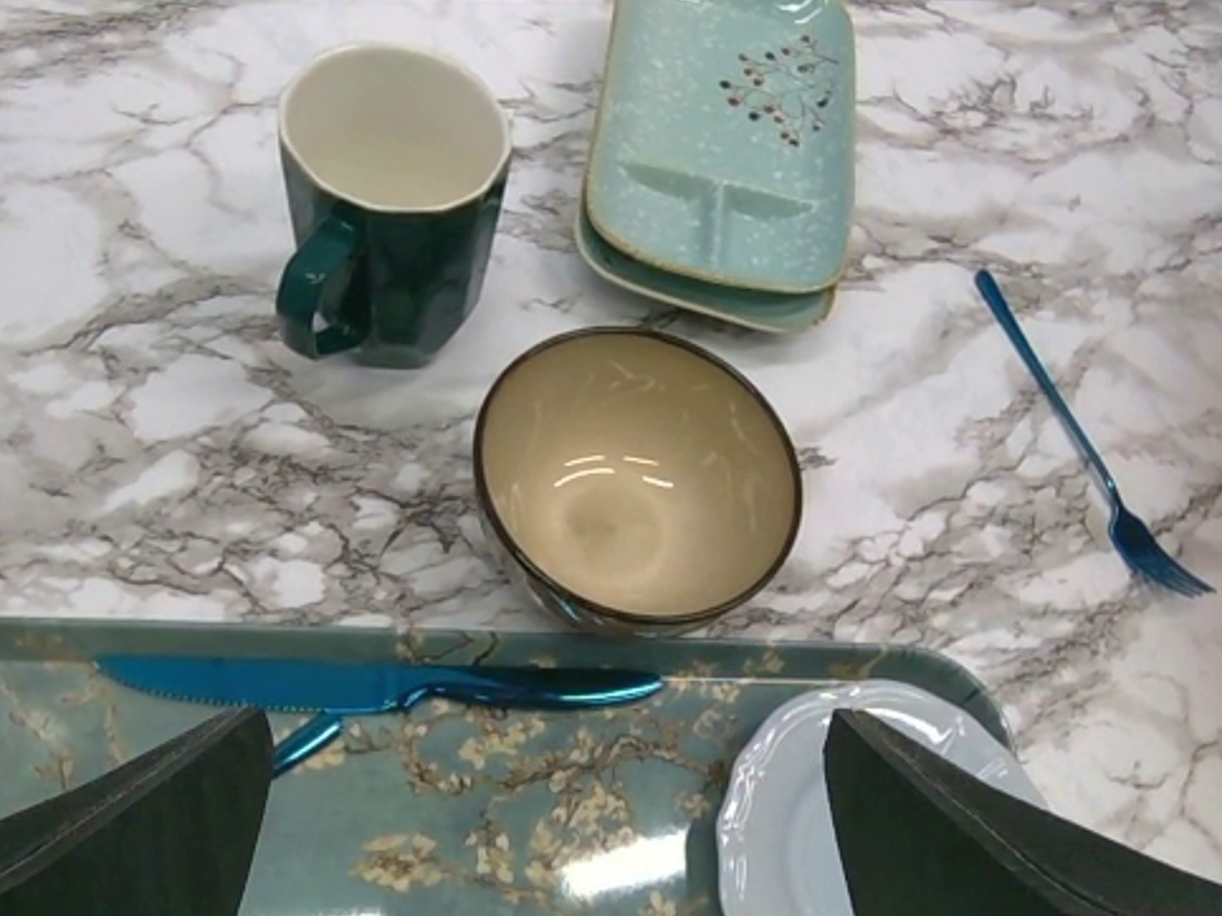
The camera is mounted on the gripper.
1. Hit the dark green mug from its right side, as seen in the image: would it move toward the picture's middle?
no
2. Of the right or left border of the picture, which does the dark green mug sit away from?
right
